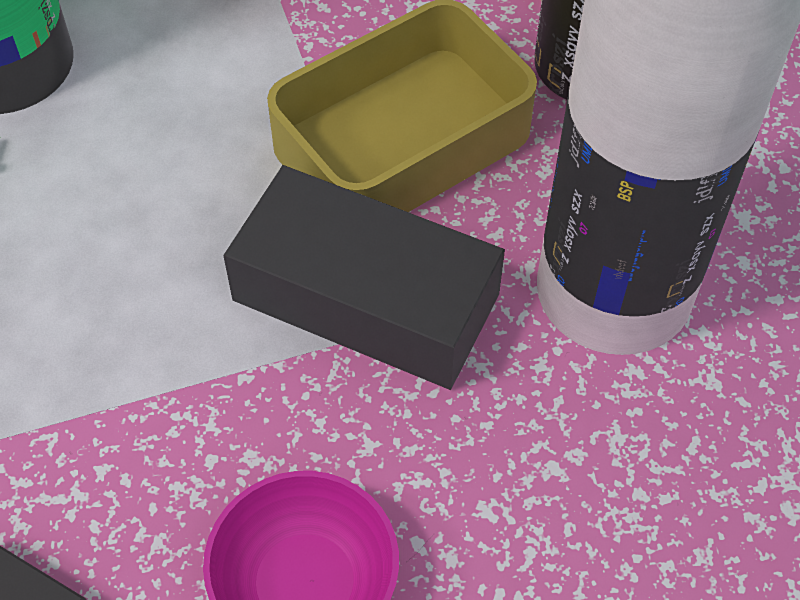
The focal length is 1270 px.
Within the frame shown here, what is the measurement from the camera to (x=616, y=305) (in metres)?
0.65

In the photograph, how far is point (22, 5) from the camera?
72.5 cm

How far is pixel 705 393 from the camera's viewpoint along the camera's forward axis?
679 millimetres

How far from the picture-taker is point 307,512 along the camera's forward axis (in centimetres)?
63.0

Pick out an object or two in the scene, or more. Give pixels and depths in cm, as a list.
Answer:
- tray [406,107]: 78.0 cm

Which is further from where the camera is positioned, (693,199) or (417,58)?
(417,58)

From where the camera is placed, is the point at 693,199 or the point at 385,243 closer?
the point at 693,199

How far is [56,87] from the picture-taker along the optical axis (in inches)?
31.08

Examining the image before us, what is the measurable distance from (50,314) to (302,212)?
0.501 feet

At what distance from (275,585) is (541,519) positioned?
0.448ft

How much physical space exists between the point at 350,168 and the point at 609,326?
188mm

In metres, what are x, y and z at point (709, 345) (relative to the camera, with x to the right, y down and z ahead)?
(0.169, 0.025, 0.695)

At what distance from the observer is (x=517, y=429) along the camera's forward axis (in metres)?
0.67

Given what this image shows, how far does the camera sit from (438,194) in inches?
29.44

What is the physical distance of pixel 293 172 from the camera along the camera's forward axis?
2.290ft

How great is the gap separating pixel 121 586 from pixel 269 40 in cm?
36.5

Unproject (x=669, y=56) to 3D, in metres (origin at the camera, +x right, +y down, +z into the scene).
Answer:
(0.106, -0.095, 0.498)
